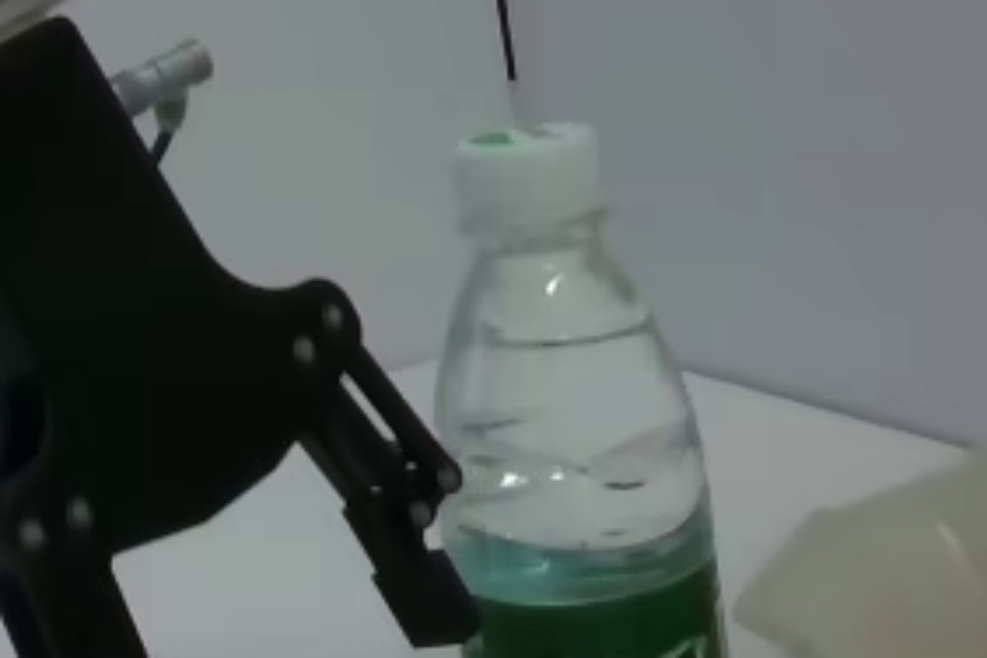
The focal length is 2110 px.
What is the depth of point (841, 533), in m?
0.545
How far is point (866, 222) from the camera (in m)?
0.800
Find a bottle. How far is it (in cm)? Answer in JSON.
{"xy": [596, 603], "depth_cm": 45.1}
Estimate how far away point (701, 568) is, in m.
0.462
